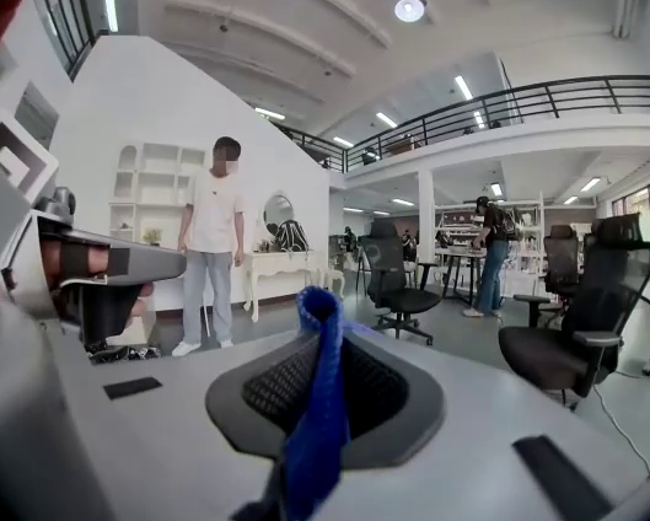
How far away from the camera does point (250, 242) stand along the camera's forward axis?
2.339 m

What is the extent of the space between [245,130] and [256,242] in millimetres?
1548

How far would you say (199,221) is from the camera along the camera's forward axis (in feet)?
3.968

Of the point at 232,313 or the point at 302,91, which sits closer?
the point at 232,313

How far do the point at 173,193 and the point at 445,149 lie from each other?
171.81 inches

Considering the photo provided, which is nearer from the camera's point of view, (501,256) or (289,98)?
(501,256)

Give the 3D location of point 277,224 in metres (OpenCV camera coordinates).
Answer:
(-0.683, -0.506, 2.554)

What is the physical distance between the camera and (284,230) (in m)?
2.201

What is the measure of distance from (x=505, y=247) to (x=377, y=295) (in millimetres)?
1851

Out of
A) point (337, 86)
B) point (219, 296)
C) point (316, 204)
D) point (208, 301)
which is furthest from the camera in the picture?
point (337, 86)

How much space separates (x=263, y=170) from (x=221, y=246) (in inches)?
60.39

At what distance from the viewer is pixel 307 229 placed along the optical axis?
2876mm

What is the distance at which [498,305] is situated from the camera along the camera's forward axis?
1.927m

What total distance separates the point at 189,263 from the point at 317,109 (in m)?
7.662

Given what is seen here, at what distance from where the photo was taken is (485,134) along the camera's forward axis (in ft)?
6.856

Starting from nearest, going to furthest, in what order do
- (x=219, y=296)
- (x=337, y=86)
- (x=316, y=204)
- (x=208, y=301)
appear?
(x=219, y=296) → (x=208, y=301) → (x=316, y=204) → (x=337, y=86)

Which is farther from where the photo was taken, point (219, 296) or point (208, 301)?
point (208, 301)

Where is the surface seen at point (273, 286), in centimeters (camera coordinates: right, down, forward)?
(-73.4, 38.2, 260.9)

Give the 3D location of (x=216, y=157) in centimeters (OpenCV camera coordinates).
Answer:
(-80.6, -73.2, 113.4)

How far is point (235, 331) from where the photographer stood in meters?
1.793

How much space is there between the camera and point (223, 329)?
4.750ft

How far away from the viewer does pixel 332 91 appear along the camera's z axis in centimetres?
516.2

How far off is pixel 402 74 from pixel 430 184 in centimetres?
333.2
